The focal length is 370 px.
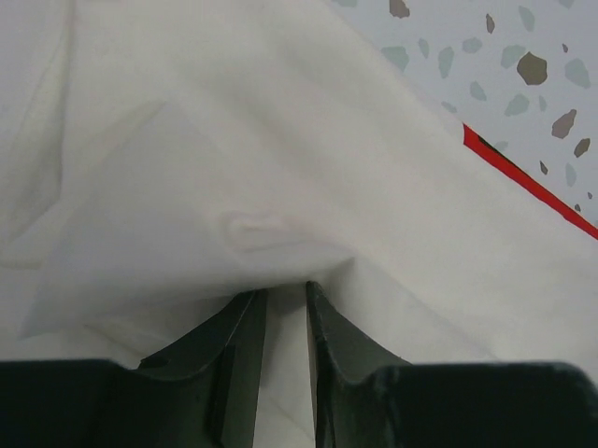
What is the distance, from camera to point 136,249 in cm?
13.3

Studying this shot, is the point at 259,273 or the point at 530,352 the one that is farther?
the point at 530,352

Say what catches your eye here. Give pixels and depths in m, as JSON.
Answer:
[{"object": "cream cloth", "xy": [281, 187], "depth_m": 0.154}]

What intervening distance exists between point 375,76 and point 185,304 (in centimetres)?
12.5

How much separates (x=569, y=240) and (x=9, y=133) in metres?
0.261

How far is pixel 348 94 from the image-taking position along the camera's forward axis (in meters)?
0.157

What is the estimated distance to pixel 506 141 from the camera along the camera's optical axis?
185mm

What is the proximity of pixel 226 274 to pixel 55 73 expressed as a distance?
0.091 metres

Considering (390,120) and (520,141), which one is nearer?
(390,120)

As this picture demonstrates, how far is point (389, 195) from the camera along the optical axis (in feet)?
0.549

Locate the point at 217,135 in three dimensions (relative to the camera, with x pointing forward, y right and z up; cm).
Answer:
(14.3, -3.5, 3.6)

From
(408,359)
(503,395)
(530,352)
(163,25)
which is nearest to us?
(503,395)

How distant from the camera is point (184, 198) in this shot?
14.0cm

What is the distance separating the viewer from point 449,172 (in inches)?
6.86

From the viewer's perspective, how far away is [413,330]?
0.179 meters

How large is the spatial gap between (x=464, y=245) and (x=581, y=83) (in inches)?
4.46

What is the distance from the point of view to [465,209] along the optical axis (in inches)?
7.11

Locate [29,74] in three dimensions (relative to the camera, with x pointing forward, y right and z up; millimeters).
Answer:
(118, -90, 50)
